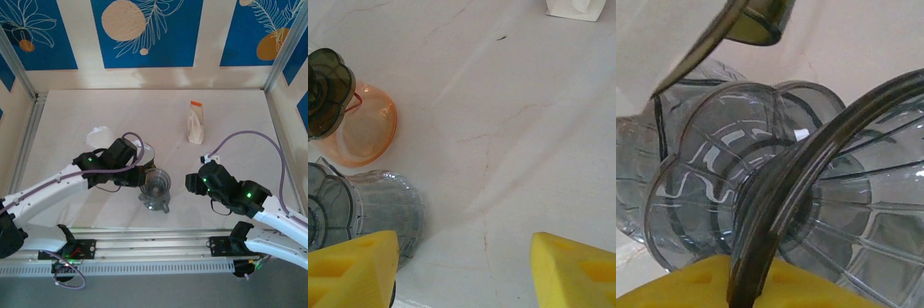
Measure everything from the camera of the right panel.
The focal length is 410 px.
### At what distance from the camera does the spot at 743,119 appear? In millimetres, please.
Maybe 145mm.

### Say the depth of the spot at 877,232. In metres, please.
0.148m.

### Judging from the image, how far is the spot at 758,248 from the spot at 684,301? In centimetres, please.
Somewhere around 1.6cm.

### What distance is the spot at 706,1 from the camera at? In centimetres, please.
It's about 6.8cm away.

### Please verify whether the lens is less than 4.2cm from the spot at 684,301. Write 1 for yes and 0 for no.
0

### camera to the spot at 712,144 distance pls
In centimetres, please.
14.3cm, roughly.

